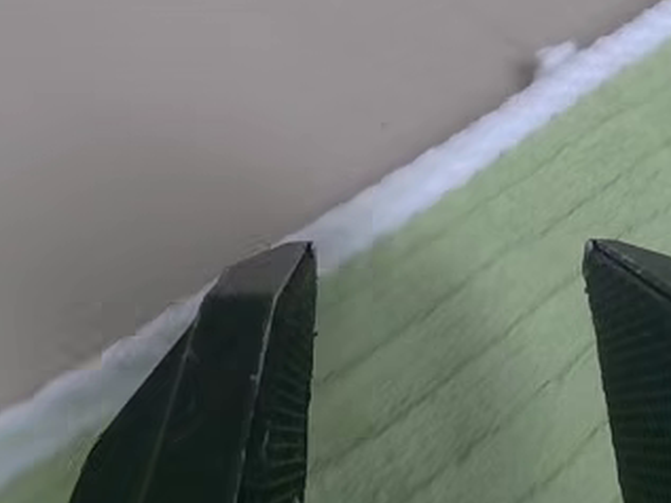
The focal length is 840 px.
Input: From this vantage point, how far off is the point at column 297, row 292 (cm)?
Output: 9.3
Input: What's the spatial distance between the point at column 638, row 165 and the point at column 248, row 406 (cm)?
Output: 12.1
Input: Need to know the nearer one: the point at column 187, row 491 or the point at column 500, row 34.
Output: point at column 187, row 491
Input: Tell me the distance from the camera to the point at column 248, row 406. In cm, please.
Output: 6.8
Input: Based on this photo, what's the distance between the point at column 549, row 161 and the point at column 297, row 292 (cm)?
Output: 8.5
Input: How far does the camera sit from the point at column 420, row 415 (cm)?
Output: 13.0
